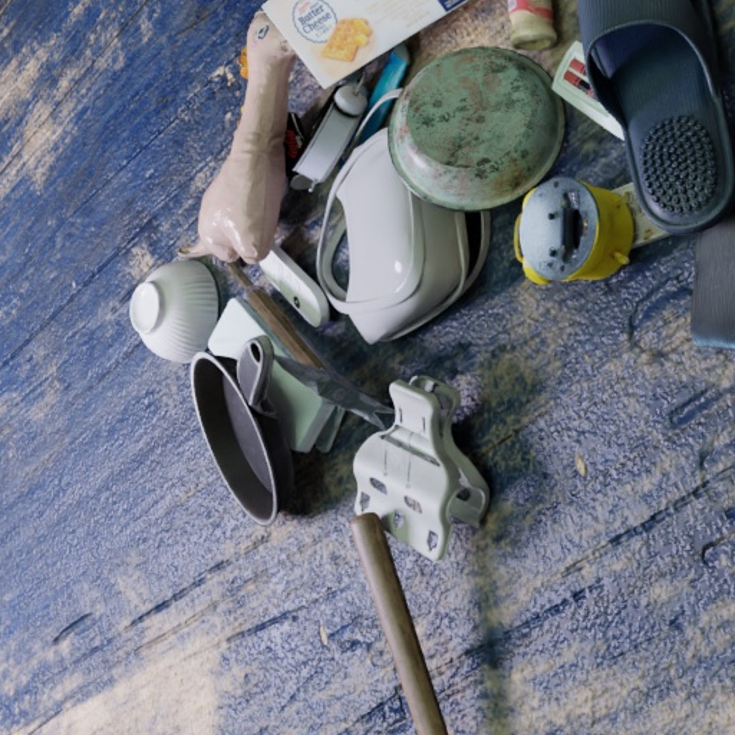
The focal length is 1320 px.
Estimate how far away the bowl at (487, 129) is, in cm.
113.0
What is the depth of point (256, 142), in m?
1.339
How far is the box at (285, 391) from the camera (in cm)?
134.9
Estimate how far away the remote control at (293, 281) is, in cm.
135.4
